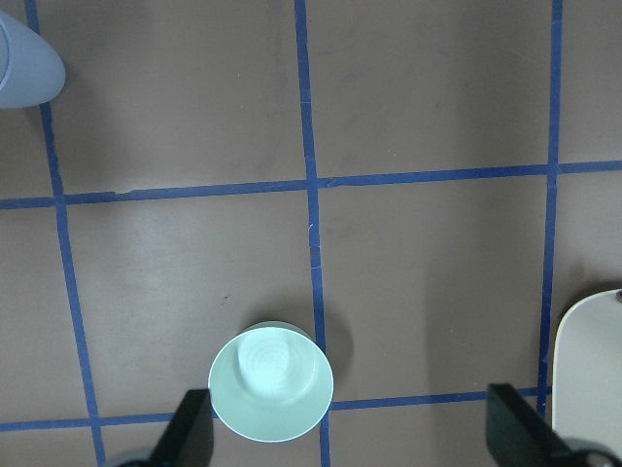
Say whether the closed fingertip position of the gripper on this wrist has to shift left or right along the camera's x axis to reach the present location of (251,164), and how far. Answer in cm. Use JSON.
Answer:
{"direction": "left", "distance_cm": 7.1}

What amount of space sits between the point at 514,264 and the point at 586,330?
0.106 m

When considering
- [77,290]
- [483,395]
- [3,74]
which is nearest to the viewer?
[3,74]

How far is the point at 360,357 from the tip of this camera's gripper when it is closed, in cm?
32.6

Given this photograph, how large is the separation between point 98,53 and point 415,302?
387mm

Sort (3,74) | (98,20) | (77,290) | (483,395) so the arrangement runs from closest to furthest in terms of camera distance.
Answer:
1. (3,74)
2. (98,20)
3. (77,290)
4. (483,395)

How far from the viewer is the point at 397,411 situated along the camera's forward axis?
1.604 ft

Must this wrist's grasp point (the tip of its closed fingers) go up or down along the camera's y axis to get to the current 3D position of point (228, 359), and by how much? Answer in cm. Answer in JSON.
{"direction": "down", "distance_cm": 7.0}

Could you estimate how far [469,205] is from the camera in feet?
1.470

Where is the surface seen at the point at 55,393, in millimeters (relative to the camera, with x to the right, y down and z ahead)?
(-271, 169, 475)

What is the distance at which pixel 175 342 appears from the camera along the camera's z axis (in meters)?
0.467

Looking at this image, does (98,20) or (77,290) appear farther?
(77,290)

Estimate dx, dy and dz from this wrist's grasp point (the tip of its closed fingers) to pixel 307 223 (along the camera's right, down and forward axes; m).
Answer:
(-0.017, -0.068, 0.287)

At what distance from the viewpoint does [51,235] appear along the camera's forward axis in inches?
17.45

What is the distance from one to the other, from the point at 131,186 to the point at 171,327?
0.484 ft

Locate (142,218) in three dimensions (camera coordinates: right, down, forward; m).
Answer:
(-0.167, -0.015, 0.442)

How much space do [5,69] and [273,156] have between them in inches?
8.59

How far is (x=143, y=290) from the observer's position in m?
0.456

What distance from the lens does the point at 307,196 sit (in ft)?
1.451

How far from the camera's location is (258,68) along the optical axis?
1.372 ft

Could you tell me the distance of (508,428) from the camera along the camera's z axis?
12.9cm

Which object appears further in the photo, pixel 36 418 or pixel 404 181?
pixel 36 418

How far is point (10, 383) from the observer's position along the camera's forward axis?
1.545 feet

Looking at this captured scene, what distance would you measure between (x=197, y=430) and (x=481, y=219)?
386mm

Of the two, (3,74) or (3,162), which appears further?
(3,162)

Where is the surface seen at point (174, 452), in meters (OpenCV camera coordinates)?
(-0.034, 0.053, 0.110)

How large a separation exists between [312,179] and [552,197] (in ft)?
0.785
